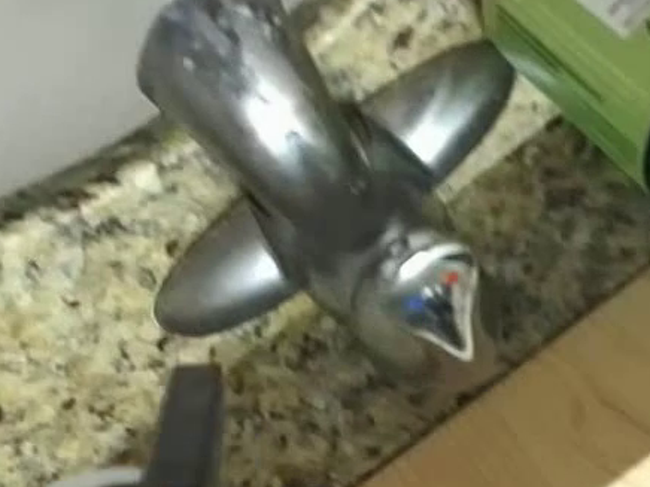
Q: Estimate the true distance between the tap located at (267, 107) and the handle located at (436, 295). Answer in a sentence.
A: Going straight from the tap located at (267, 107) to the handle located at (436, 295) covers 6.3 cm.
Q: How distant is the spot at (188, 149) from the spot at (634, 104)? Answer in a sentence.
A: The actual distance between the spot at (634, 104) and the spot at (188, 149) is close to 14.6 cm.
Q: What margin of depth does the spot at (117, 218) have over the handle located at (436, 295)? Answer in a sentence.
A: The front-to-back separation from the handle located at (436, 295) back to the spot at (117, 218) is 10.8 cm.
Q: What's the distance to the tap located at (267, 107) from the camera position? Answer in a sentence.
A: The estimated depth of the tap located at (267, 107) from the camera is 27.4 cm.
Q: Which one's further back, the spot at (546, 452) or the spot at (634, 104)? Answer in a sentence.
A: Of the pair the spot at (546, 452) and the spot at (634, 104), the one farther out is the spot at (546, 452).
